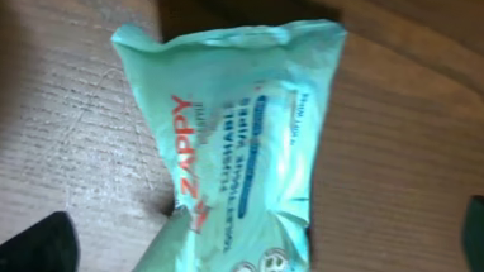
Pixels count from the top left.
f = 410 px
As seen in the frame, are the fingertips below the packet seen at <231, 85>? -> yes
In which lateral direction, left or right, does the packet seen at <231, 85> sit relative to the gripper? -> left
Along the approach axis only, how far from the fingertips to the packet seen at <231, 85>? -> 57 millimetres
